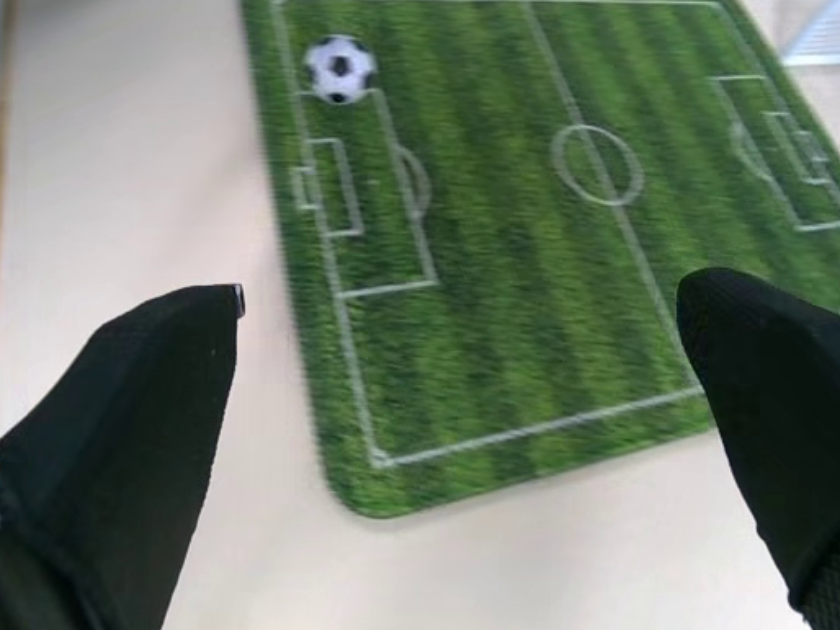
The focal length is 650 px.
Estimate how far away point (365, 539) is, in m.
0.163
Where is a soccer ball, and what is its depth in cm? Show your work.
Position in the image: (339, 64)
Edge pixels: (332, 36), (351, 101)
Size in pixels = sqrt((351 - 332)^2 + (101 - 36)^2) = 68 px
Real size ≈ 2.2 cm
Distance from the camera = focal length * real size / size in pixels = 650 * 2.2 / 68 = 21.0 cm
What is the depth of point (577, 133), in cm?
24.8
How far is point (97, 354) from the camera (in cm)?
7.1
